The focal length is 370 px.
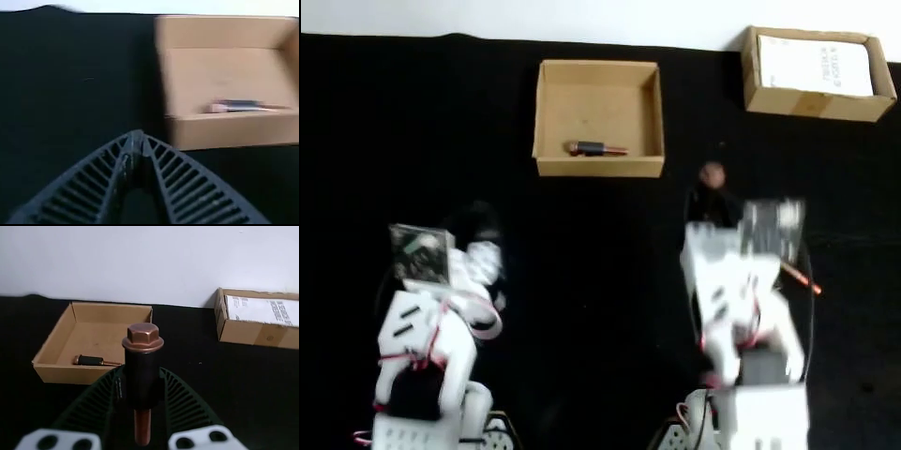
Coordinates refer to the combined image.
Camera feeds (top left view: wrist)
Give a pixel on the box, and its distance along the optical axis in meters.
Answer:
(262, 127), 0.296 meters

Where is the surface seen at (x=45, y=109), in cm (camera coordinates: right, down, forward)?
(-9.0, -0.2, 33.1)

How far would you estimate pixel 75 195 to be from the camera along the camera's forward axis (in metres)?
0.096

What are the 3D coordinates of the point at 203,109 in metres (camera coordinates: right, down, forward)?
(0.048, -0.003, 0.336)

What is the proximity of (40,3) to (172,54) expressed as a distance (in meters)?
0.163

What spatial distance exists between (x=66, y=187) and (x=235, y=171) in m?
0.218

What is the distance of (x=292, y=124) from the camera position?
0.978 feet

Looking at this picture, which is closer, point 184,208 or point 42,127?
point 184,208

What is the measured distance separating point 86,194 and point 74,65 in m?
0.291

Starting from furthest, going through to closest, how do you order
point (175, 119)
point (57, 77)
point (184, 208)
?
point (57, 77), point (175, 119), point (184, 208)

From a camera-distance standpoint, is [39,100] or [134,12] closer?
[39,100]

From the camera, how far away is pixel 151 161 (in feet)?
0.363

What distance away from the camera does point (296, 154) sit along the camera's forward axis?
1.019 ft

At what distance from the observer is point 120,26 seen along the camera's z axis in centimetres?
43.3

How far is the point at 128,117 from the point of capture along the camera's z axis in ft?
1.094

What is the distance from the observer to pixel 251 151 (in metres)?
0.310

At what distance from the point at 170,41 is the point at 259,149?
0.142 metres

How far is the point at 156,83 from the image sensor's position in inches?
14.52
